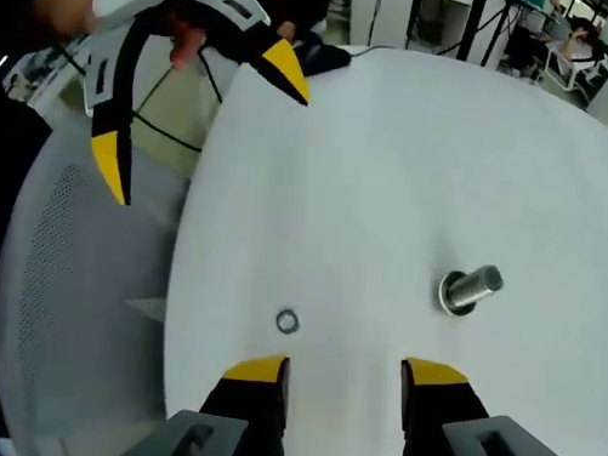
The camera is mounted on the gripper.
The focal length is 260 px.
<question>Depth estimate for the washer near column 287, row 320, please. Don't use digits.</question>
<answer>nineteen centimetres</answer>
<question>Quick one: depth of pixel column 529, row 101? Don't use digits.</question>
<answer>twenty-eight centimetres</answer>
<question>Does the bolt near column 470, row 289 sit beyond the 7 centimetres mark from the camera?</question>
<answer>yes</answer>
<question>Estimate, in the real 3D scene, the distance from the washer near column 287, row 320 to the bolt near column 470, row 289. Don't use digits.</question>
<answer>thirteen centimetres</answer>
<question>Depth check: is pixel column 299, row 289 in front of pixel column 288, row 146 from the camera's point of view?</question>
<answer>yes</answer>
<question>How far does the camera sit from pixel column 171, row 89? Don't use digits.</question>
<answer>one hundred forty-seven centimetres</answer>
<question>Going by depth from the camera, is pixel column 330, row 77 the nearer one relative to pixel column 215, row 414?</question>
<answer>no</answer>
